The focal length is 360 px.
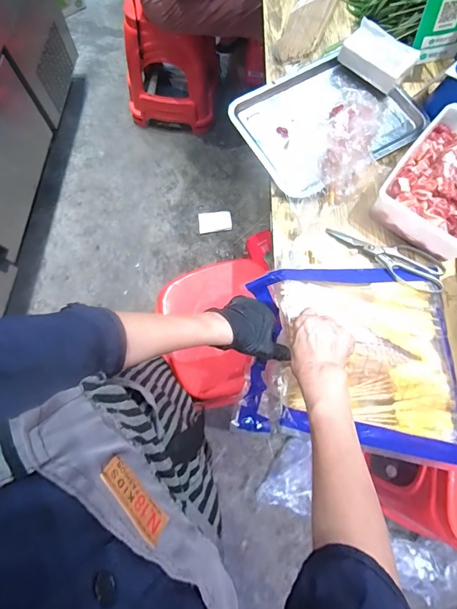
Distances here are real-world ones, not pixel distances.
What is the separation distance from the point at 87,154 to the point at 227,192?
1.985 ft

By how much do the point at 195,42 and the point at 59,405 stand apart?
1196 millimetres

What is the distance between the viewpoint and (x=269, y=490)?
4.069 feet

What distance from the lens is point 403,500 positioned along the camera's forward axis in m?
0.961

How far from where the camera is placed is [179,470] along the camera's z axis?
1.480ft

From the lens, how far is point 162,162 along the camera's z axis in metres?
1.355

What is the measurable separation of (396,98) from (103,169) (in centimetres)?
110.0

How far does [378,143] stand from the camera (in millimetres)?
657

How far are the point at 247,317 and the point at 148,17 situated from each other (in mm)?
954

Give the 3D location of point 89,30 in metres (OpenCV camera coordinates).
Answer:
(-0.660, -1.299, 1.385)

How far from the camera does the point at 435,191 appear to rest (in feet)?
1.988

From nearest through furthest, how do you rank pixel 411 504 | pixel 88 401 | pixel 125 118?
pixel 88 401, pixel 411 504, pixel 125 118

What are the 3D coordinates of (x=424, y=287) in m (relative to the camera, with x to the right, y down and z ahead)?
(0.311, -0.041, 0.605)

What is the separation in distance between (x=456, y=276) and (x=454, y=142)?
0.782 feet

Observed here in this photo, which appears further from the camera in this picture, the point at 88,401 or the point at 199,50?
the point at 199,50

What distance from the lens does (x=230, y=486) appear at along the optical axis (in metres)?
1.227

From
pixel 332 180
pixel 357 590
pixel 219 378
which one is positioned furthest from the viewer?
pixel 219 378

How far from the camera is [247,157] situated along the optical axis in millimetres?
1392

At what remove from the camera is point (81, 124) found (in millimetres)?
1347

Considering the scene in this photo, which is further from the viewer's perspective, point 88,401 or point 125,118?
point 125,118

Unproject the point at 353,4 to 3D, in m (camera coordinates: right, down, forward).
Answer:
(0.285, -0.680, 0.687)

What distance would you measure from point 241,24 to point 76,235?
3.045 ft
